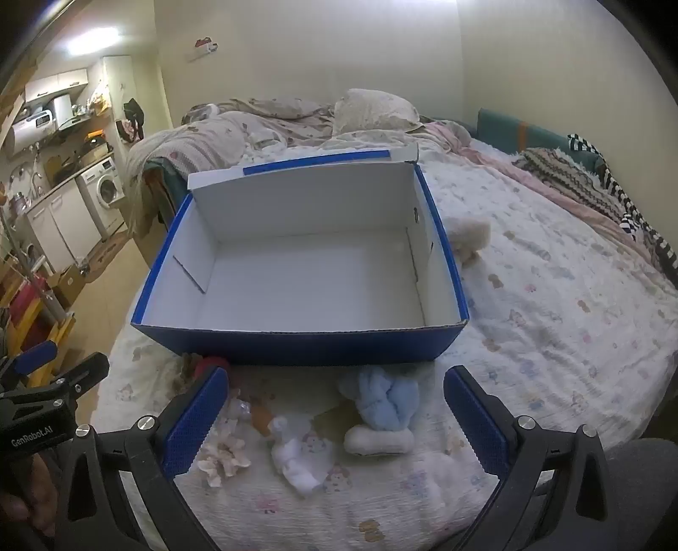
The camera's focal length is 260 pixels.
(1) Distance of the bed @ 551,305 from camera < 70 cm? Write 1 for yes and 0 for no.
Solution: 1
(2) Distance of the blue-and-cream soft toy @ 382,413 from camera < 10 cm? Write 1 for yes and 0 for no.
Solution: 0
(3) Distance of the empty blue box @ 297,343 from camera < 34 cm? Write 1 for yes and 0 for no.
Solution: 1
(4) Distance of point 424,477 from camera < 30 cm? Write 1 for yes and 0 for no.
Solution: 1
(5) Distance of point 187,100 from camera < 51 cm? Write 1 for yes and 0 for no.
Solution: 0
